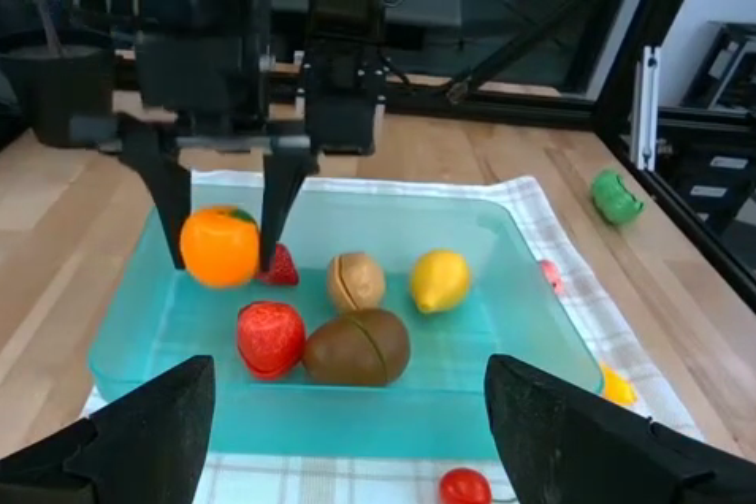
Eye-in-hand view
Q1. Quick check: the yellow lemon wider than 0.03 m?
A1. yes

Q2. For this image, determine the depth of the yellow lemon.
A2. 0.359 m

